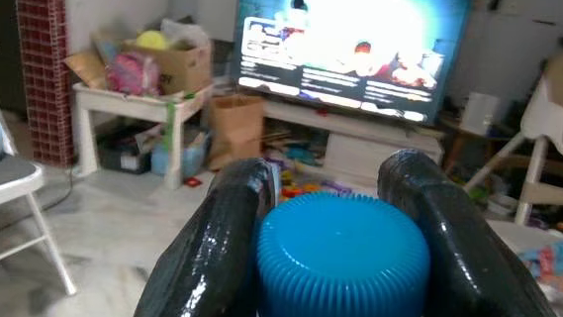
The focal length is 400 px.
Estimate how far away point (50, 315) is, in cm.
108.7
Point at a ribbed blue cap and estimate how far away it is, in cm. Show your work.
Location: (344, 261)
Edges: (261, 281), (426, 281)
Size in pixels = 426 - 261 = 165 px
Actual size ≈ 2.7 cm
Distance from the camera = focal length × actual size / size in pixels = 400 × 2.7 / 165 = 6.5 cm
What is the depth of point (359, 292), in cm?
6.0
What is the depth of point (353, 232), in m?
0.07
